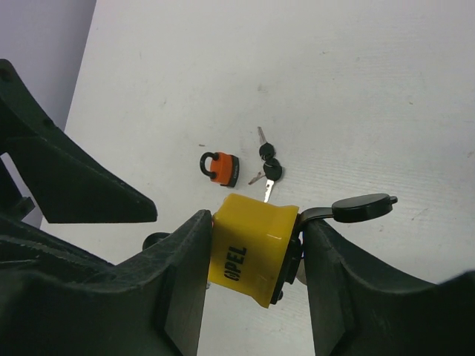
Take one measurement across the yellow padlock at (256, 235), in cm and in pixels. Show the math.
True size ≈ 4.4 cm
Edge pixels: (245, 293), (263, 202)
Apparent size = sqrt((263 - 245)^2 + (293 - 202)^2) = 93 px
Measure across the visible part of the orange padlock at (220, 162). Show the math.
True size ≈ 4.2 cm
Edge pixels: (215, 182), (223, 152)
Apparent size = sqrt((223 - 215)^2 + (182 - 152)^2) = 31 px
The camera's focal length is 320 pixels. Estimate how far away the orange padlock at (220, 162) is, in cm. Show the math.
Depth = focal length * true size / apparent size = 320 * 4.2 / 31 = 43.4 cm
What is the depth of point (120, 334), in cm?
5.6
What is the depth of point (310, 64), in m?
0.449
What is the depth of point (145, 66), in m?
0.612
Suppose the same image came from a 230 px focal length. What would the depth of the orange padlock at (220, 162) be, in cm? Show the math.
Depth = focal length * true size / apparent size = 230 * 4.2 / 31 = 31.2 cm
